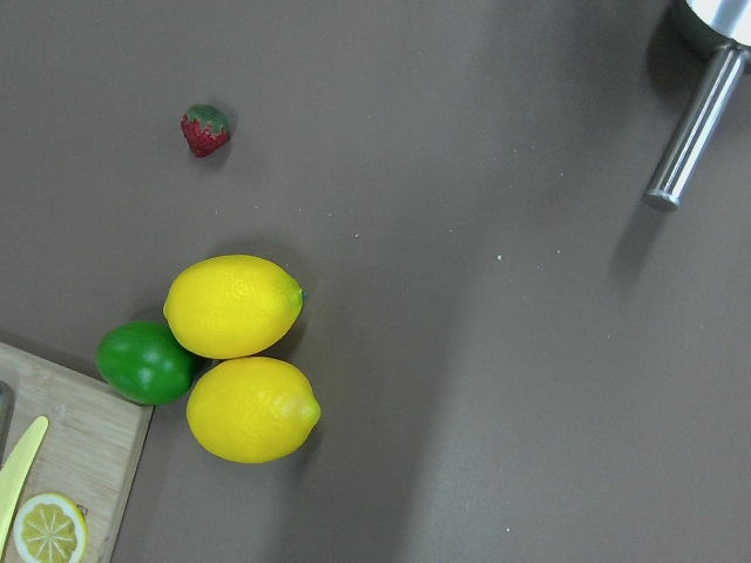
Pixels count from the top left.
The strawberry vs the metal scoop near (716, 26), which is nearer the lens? The metal scoop.
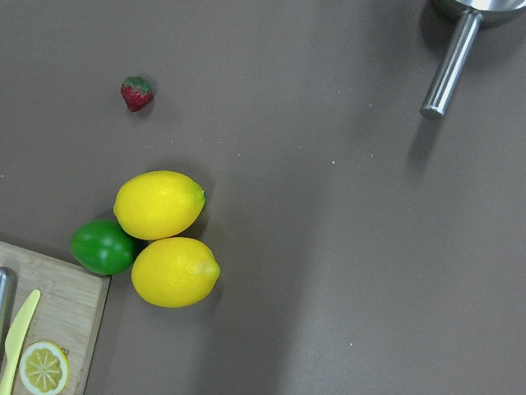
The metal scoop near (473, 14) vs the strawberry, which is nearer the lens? The metal scoop.
